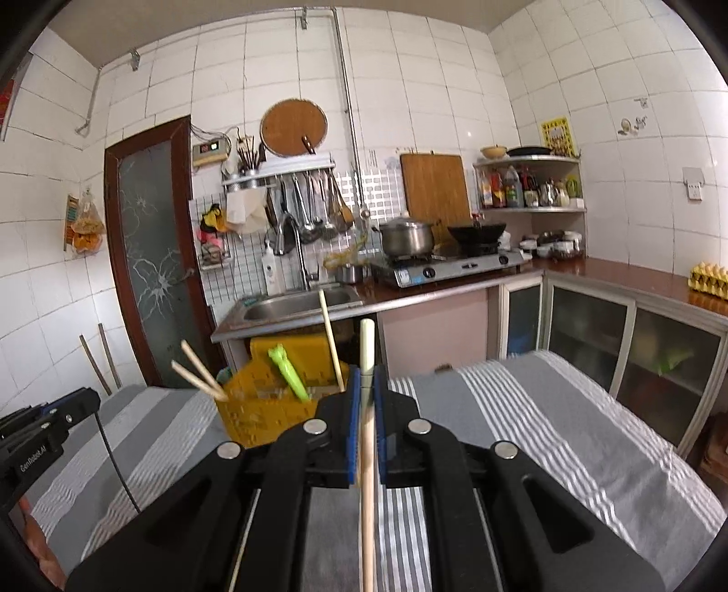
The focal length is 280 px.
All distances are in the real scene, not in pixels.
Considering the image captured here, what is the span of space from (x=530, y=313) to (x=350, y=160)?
125.3 cm

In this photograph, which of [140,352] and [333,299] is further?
[140,352]

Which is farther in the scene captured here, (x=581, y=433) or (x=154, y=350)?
(x=154, y=350)

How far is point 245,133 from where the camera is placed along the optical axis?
1234 mm

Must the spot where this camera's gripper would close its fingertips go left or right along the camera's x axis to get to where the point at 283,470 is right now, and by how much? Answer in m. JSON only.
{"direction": "left", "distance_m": 0.020}

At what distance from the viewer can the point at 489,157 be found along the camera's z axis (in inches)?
58.78

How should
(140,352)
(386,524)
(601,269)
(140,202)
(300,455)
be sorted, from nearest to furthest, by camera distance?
(300,455)
(386,524)
(601,269)
(140,202)
(140,352)

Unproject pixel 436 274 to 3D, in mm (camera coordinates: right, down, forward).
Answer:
(291, -100, 1119)

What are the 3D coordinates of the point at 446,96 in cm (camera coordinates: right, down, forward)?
(54.6, -136.1, 146.6)

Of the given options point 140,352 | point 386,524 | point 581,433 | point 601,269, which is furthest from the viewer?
point 140,352

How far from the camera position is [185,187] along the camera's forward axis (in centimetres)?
121.9

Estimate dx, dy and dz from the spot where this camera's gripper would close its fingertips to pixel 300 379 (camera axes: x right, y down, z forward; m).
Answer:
(-0.081, 0.063, 0.202)

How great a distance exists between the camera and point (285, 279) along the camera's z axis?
1.433 meters

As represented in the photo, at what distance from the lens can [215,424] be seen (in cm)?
39.6

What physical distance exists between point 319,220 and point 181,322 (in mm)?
995

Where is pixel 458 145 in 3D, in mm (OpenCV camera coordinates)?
(609, -1001, 1557)

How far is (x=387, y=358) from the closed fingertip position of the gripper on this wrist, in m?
1.028

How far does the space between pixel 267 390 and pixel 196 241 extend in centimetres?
131.7

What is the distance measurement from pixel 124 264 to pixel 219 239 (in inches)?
27.47

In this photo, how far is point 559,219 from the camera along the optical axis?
1.537 metres

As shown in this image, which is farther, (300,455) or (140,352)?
(140,352)

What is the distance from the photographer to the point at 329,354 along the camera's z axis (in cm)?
32.3

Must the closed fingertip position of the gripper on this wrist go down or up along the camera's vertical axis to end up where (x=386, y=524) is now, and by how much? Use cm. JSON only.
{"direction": "down", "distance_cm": 19.2}

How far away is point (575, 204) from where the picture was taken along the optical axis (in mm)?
1286

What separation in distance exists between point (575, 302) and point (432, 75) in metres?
1.658

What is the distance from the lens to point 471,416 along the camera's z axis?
0.360 m

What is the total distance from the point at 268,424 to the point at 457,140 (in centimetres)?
187.4
